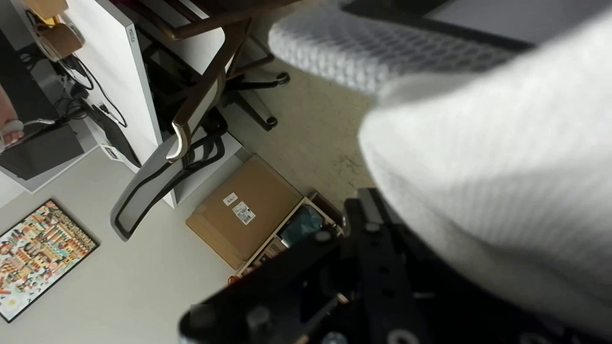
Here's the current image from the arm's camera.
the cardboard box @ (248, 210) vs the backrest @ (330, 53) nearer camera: backrest
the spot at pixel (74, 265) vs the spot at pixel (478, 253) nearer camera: spot at pixel (478, 253)
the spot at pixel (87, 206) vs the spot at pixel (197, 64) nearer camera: spot at pixel (197, 64)
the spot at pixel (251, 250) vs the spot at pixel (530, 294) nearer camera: spot at pixel (530, 294)
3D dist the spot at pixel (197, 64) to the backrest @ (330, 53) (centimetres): 152
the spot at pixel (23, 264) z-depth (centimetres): 195
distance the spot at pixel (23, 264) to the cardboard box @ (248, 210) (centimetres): 127
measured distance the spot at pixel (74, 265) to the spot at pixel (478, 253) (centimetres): 241
